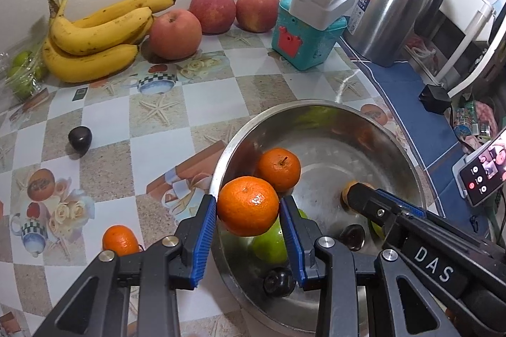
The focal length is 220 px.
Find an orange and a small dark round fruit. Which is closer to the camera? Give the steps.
Orange: pixel (248, 203), depth ≈ 11.2 cm
Small dark round fruit: pixel (280, 283), depth ≈ 14.7 cm
Compare the depths: 11.2 < 14.7
Closer to the camera: orange
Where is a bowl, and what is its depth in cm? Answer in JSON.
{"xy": [340, 145], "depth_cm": 23.7}
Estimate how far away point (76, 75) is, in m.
0.222
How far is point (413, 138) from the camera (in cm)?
26.8
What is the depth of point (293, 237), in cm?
8.2
